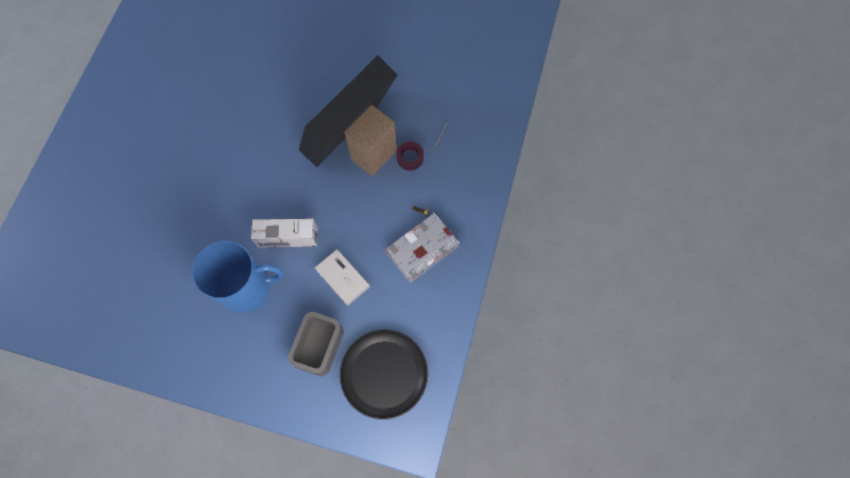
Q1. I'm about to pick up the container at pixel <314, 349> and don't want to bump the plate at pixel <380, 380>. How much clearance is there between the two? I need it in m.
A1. Roughly 0.015 m.

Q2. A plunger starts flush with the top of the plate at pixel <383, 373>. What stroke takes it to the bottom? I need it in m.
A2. Roughly 0.014 m.

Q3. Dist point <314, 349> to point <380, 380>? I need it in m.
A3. Roughly 0.116 m.

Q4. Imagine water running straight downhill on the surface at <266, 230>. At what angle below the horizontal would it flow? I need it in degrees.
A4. Roughly 0°.

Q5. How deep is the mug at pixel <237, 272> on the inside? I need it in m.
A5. Roughly 0.110 m.

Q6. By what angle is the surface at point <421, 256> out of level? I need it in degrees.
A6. Roughly 0°.

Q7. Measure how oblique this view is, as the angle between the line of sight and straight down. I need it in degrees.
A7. Roughly 18°.

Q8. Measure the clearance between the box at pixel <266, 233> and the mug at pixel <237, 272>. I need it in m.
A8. Roughly 0.028 m.

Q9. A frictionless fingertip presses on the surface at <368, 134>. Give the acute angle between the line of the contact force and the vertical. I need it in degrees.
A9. Roughly 1°.

